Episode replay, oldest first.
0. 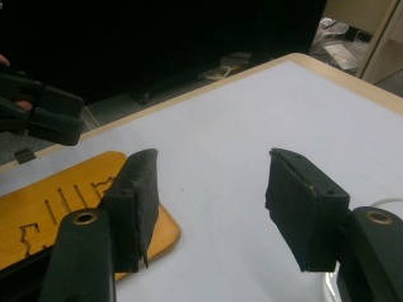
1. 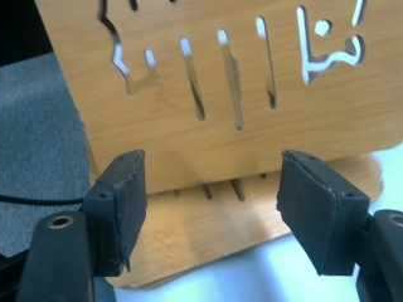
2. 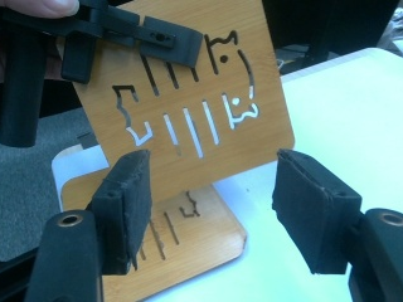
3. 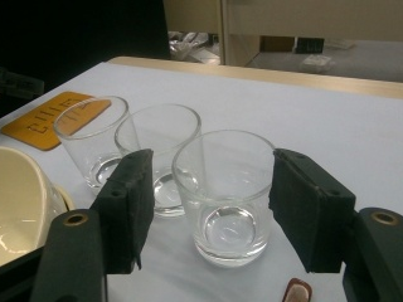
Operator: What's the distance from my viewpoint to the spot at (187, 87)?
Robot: 18.3 inches.
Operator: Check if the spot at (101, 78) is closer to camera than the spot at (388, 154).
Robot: No.
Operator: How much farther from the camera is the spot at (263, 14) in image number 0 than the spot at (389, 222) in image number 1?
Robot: 45.4 inches.
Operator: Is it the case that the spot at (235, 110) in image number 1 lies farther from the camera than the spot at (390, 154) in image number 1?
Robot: No.
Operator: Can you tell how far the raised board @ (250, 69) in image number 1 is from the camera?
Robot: 3.5 inches.
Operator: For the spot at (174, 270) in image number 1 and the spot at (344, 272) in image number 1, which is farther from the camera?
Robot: The spot at (174, 270) in image number 1.
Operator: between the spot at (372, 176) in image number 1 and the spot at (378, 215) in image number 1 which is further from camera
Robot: The spot at (372, 176) in image number 1.
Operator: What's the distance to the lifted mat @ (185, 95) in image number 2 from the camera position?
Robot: 7.7 inches.
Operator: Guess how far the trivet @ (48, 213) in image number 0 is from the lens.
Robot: 10.0 inches.
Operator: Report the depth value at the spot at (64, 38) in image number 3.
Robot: 39.7 inches.
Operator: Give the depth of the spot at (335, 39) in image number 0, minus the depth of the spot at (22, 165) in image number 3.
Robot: 75.4 inches.
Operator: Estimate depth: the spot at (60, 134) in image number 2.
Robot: 55.3 inches.
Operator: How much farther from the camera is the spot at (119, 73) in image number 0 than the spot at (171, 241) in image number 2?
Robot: 27.2 inches.
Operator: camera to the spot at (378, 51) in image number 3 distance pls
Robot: 82.6 inches.
